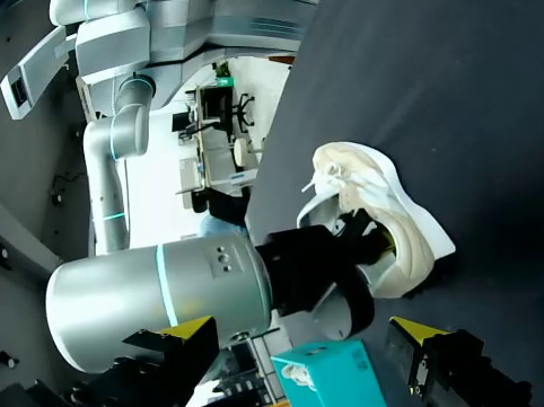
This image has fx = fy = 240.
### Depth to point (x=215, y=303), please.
Roughly 0.152 m

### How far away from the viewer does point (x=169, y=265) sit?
Roughly 0.155 m

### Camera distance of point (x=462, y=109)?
Roughly 0.195 m

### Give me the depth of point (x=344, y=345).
Roughly 0.441 m

